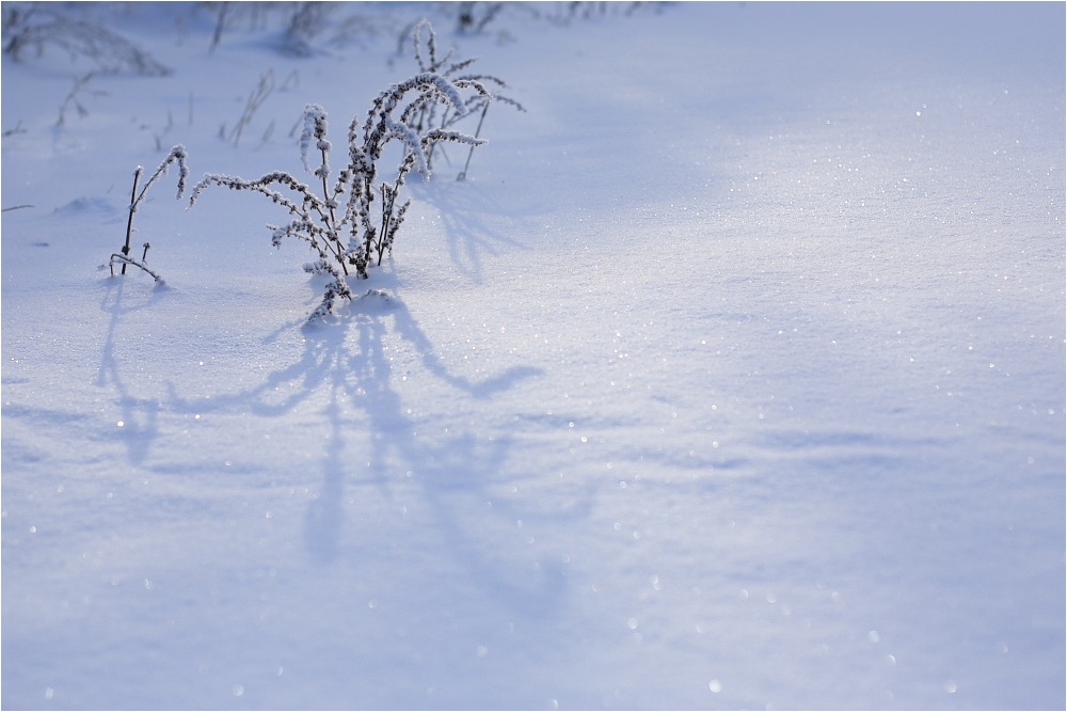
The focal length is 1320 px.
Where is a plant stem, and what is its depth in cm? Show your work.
Location: (332, 218)
Edge pixels: (319, 149), (345, 275)
Size in the image = √((345 - 319)² + (275 - 149)²) = 129 px
True size ≈ 10.0 cm
Distance from the camera = focal length · true size / size in the image = 1320 · 10.0 / 129 = 102.3 cm
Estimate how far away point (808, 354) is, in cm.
85.5
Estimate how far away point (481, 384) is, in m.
0.854
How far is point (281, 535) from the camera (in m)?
0.746
